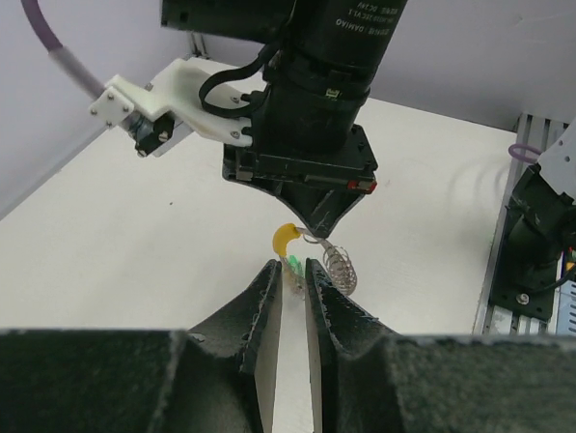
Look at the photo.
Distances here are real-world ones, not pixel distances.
measured distance the point at column 21, row 77 to the point at column 240, row 311 = 69 cm
farther of the point at column 201, row 333 and the point at column 13, row 245 = The point at column 13, row 245
camera range to the point at column 240, row 311 = 9 cm
